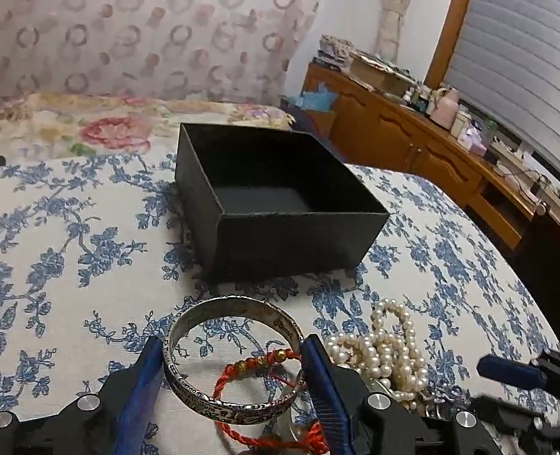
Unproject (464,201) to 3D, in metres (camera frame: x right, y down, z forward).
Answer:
(0.853, -0.140, 1.245)

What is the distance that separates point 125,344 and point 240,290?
8.1cm

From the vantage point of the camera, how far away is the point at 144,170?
0.271 metres

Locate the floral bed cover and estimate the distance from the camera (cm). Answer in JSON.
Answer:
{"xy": [23, 274], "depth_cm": 14.7}

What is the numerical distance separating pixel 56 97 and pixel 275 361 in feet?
4.504

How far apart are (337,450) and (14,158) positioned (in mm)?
971

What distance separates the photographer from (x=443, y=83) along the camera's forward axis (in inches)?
67.38

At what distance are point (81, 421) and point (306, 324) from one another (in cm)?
15.3

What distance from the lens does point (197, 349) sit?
15.5 cm

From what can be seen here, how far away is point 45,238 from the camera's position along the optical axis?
0.576 ft

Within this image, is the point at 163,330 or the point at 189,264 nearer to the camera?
the point at 163,330

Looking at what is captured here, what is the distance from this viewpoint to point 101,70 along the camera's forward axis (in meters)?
1.535

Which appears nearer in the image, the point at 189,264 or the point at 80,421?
the point at 80,421

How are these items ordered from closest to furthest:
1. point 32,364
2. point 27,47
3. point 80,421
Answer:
point 80,421, point 32,364, point 27,47

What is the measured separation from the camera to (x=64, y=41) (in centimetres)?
128.3

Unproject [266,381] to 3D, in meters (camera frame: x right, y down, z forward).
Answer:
(-0.006, 0.082, 0.153)

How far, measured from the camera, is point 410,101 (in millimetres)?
1701

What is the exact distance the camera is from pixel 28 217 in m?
0.183

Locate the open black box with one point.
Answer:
(285,208)
